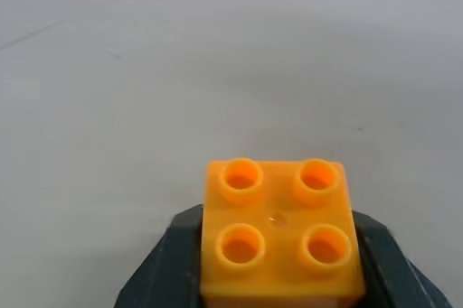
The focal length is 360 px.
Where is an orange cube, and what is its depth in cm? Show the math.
Position in the image: (278, 244)
Endpoints: (202, 247), (357, 247)
Apparent span = 357 - 202 = 155 px
Real span ≈ 3.1 cm
Distance = focal length × real span / apparent span = 360 × 3.1 / 155 = 7.2 cm
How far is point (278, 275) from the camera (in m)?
0.068
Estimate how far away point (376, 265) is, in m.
0.067
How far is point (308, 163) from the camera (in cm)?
7.8
